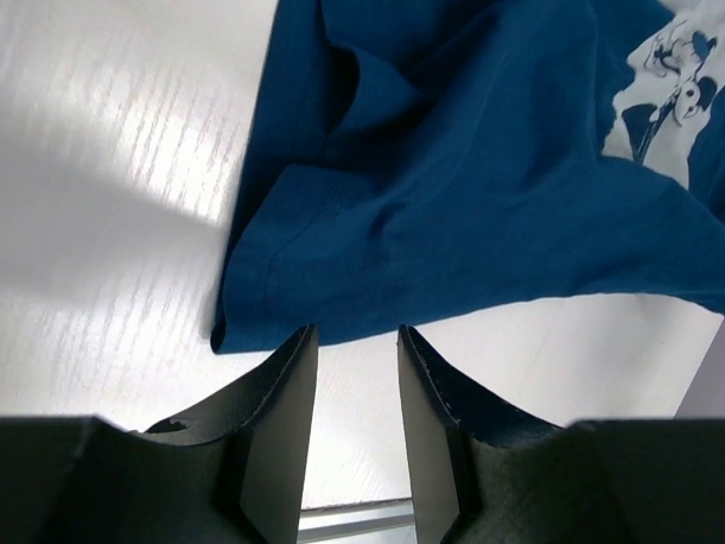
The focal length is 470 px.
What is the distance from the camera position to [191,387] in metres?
0.194

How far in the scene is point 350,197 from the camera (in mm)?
182

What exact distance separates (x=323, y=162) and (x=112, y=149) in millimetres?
79

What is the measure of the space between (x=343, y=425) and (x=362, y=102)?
0.557 ft

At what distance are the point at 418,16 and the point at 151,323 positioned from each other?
16.4 centimetres

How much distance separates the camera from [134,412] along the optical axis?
183 mm

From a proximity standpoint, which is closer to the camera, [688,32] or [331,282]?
[331,282]

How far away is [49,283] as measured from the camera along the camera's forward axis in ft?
0.494

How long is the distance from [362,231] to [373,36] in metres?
0.080

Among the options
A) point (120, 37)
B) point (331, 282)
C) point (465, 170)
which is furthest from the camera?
point (465, 170)

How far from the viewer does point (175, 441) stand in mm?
40

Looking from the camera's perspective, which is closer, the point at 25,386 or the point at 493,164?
the point at 25,386

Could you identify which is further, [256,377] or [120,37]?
[120,37]

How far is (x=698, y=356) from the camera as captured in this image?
0.666 m

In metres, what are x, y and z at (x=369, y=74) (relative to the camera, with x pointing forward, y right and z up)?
(0.178, 0.003, 0.075)

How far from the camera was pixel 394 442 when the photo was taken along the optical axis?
0.291 metres

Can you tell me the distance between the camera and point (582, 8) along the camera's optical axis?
9.57 inches

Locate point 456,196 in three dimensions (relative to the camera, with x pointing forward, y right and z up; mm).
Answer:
(242, 49, 39)

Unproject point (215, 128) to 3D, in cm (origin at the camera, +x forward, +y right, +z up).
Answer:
(16.6, -5.2, 5.1)

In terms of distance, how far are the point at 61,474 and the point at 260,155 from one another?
15.8 cm

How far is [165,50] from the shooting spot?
0.488 feet

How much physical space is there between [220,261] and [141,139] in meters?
0.053

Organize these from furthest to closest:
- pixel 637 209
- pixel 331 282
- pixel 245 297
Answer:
pixel 637 209
pixel 331 282
pixel 245 297
